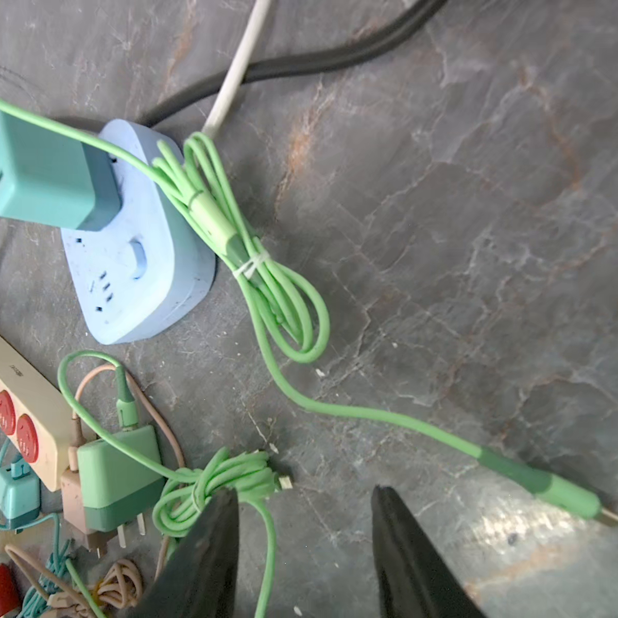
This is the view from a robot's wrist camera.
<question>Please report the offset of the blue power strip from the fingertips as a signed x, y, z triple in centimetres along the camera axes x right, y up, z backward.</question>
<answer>[-8.1, 6.9, -7.6]</answer>
